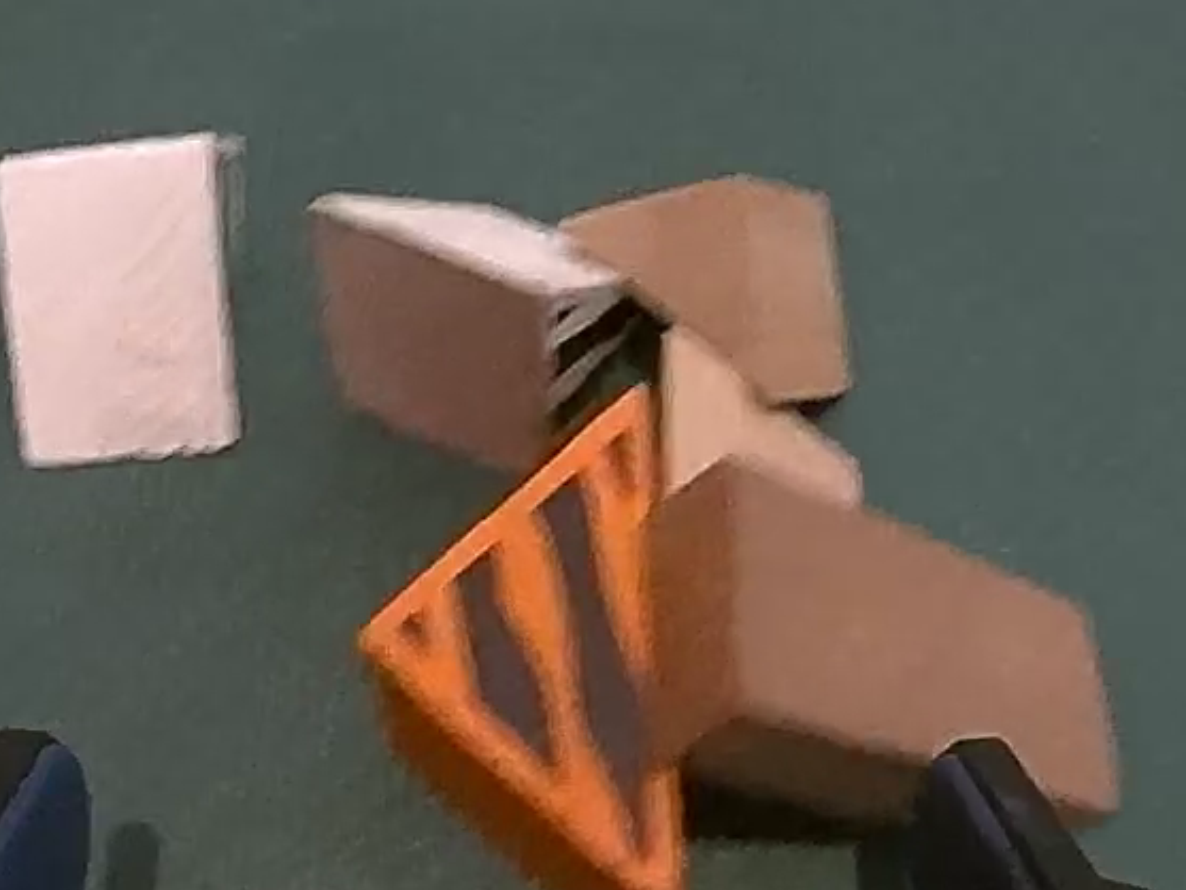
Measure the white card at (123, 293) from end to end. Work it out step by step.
Physical size ≈ 4.2 cm
Opposite edges: (112, 143), (137, 457)
Size in the image = √((137 − 112)² + (457 − 143)²) = 315 px
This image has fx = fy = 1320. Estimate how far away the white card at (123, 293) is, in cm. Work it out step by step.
Distance from the camera = focal length × physical size ÷ size in the image = 1320 × 4.2 ÷ 315 = 17.6 cm
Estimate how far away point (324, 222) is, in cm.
14.8
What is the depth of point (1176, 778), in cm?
14.2
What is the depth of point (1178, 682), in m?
0.15
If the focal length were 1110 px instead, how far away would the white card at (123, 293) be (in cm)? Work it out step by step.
Distance from the camera = focal length × physical size ÷ size in the image = 1110 × 4.2 ÷ 315 = 14.8 cm
